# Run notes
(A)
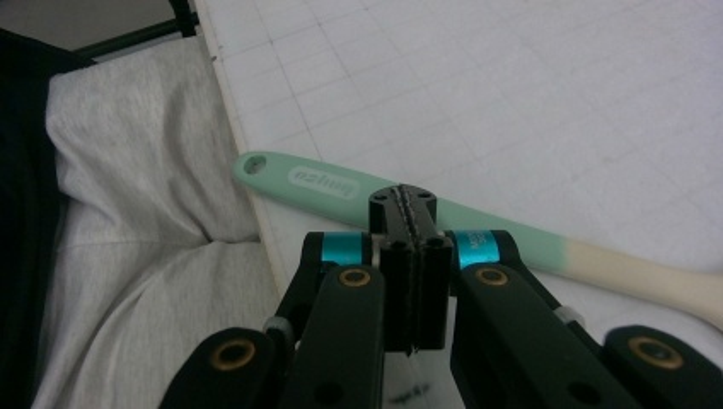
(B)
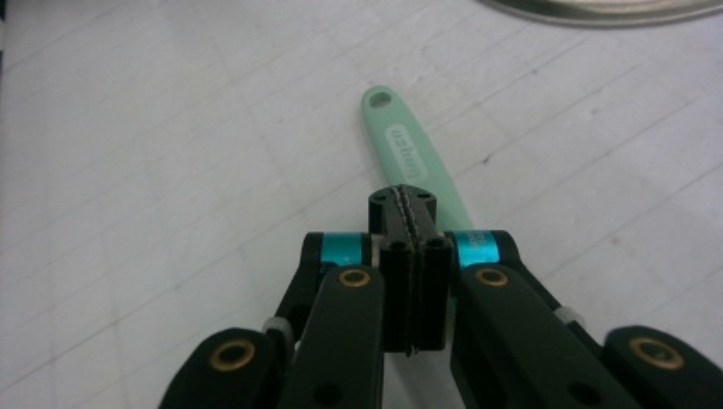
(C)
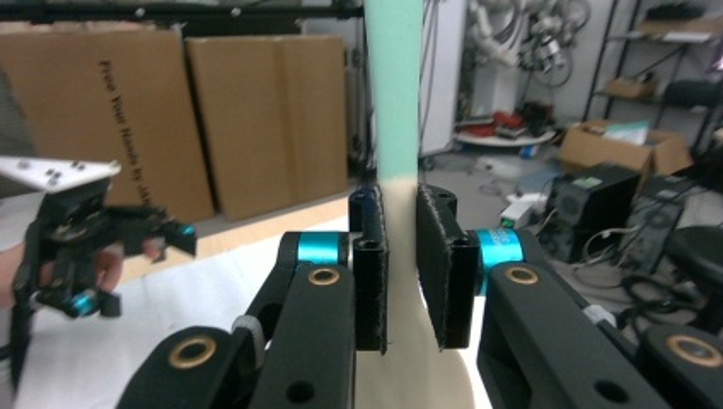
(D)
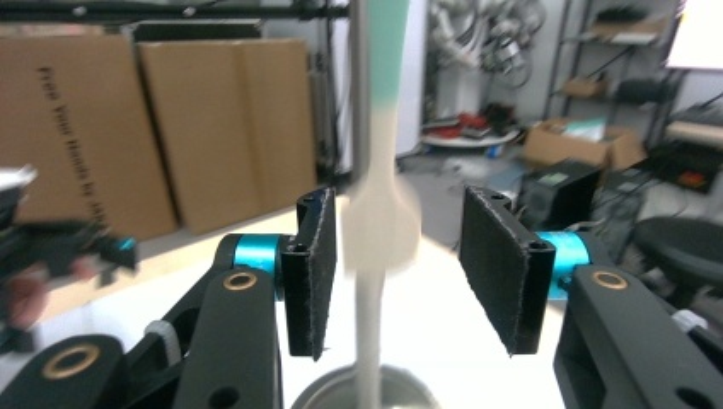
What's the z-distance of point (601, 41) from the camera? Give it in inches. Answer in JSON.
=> {"value_in": 99.5}
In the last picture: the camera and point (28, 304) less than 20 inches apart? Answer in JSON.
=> {"value": true}
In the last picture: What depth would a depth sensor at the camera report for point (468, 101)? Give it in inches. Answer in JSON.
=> {"value_in": 118.3}
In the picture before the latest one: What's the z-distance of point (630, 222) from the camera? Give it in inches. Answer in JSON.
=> {"value_in": 59.1}
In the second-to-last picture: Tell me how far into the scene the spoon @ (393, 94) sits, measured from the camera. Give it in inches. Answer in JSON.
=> {"value_in": 3.8}
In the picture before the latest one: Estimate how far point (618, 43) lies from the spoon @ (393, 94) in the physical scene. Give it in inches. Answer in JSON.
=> {"value_in": 129.1}
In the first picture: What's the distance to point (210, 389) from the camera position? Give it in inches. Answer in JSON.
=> {"value_in": 1.9}
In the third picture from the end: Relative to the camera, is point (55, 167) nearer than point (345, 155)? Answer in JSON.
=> {"value": false}
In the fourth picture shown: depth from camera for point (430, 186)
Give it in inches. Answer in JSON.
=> {"value_in": 94.6}
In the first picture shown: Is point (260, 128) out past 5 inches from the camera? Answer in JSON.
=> {"value": true}
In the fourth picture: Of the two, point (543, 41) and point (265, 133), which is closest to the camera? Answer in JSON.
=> {"value": "point (265, 133)"}
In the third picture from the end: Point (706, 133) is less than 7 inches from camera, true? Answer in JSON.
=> {"value": true}
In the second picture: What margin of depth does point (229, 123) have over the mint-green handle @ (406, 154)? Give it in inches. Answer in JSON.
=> {"value_in": 1.3}
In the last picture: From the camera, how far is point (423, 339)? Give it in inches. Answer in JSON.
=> {"value_in": 15.9}
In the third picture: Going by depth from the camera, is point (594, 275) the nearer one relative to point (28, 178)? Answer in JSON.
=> {"value": false}
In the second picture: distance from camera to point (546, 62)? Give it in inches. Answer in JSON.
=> {"value_in": 5.0}
